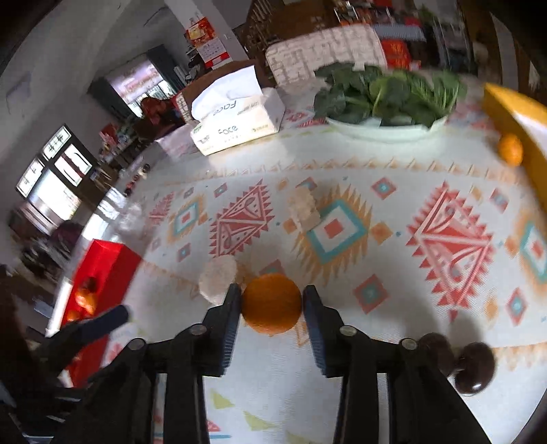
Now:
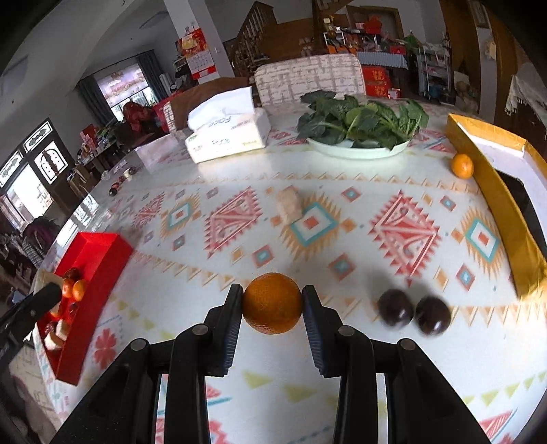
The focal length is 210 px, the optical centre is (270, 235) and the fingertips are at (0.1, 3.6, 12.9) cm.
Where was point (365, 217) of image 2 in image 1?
[402, 220]
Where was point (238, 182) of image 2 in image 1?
[249, 176]
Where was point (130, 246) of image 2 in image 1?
[137, 255]
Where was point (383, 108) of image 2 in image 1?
[412, 77]
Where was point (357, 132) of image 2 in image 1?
[385, 107]
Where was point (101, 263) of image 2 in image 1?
[110, 274]
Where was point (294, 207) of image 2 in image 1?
[310, 209]
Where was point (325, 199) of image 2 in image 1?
[351, 194]
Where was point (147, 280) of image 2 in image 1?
[154, 294]
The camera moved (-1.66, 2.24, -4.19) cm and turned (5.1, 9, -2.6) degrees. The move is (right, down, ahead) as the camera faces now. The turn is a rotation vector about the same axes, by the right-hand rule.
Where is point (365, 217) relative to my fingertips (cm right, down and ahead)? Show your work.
Same point in image 1: (402, 220)
Lens distortion: noticeable, but triangulation still works here
With the camera's turn undone = (402, 220) rotated by (-5.1, -9, 2.6) degrees = (360, 244)
Parallax in y = 244 - 217 = 27 px
Pixels from centre = 244 - 235 = 9 px
Depth = (focal length × move down - pixels from centre × move ahead) / parallax = (210 × 2.24 - 9 × (-4.19)) / 27 = (470.4 - (-37.71)) / 27 = 508.11 / 27 = 18.8 cm
Right of the camera ≈ 9.2 cm
Down from the camera ≈ -1.8 cm
From the fingertips = (right, down, depth) - fingertips = (9.2, -1.8, 18.8) - (0.1, 3.6, 12.9) = (9.1, -5.4, 5.9) cm
Is that point where the fingertips would close? no
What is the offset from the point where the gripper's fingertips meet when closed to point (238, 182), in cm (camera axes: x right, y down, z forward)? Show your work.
Same point in image 1: (249, 176)
Lens distortion: small
With the camera's turn undone = (249, 176) rotated by (-5.1, -9, 2.6) degrees = (218, 193)
Parallax in x = 218 - 238 = -20 px
Pixels from centre = 218 - 270 = -52 px
Depth = (focal length × move right - pixels from centre × move ahead) / parallax = (210 × (-1.66) - (-52) × (-4.19)) / (-20) = (-348.6 - 217.88) / (-20) = -566.48 / (-20) = 28.3 cm
Right of the camera ≈ -4.4 cm
Down from the camera ≈ -7.4 cm
From the fingertips = (right, down, depth) - fingertips = (-4.4, -7.4, 28.3) - (0.1, 3.6, 12.9) = (-4.5, -11.0, 15.4) cm
Is that point where the fingertips would close? no
